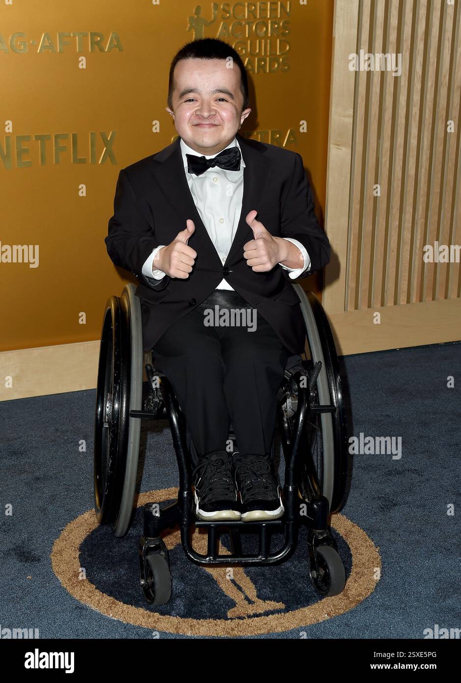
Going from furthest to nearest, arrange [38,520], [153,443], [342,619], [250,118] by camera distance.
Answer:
[250,118] > [153,443] > [38,520] > [342,619]

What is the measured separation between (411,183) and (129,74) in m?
1.25

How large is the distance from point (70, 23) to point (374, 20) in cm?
115

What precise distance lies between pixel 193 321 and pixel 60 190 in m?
1.22

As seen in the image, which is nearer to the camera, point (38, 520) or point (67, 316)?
point (38, 520)

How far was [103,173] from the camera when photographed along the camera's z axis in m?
2.82

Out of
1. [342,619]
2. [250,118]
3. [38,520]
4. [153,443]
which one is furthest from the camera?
[250,118]

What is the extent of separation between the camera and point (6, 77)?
102 inches

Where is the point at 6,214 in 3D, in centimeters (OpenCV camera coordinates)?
(-78, -44, 273)

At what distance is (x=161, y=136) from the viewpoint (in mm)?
2855

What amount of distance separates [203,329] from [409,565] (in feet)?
2.44

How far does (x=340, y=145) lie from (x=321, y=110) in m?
0.16

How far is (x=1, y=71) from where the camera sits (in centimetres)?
259

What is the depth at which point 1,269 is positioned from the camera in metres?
2.77

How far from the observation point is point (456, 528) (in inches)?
80.4

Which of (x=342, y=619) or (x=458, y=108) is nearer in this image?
(x=342, y=619)

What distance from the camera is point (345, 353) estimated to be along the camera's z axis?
10.9 ft

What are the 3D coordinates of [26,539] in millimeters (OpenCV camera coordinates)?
(-513, 496, 1975)

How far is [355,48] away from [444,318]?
3.97 feet

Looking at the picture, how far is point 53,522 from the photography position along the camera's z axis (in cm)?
206

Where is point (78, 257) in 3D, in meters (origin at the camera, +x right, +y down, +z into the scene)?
(-0.56, -0.31, 2.88)

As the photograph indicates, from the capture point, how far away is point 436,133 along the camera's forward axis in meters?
3.24

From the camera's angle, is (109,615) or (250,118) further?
(250,118)
